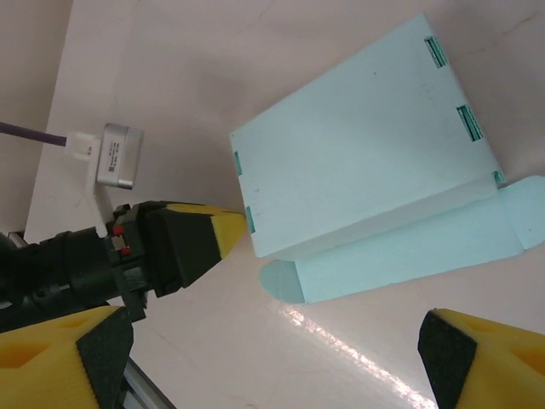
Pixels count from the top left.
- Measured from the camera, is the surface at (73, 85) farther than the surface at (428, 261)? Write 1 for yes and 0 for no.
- 1
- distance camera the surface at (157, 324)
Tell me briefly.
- About 36.1 cm from the camera.
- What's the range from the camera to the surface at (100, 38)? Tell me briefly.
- Looks like 46.0 cm.
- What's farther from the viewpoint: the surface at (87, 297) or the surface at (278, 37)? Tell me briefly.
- Looks like the surface at (278, 37).
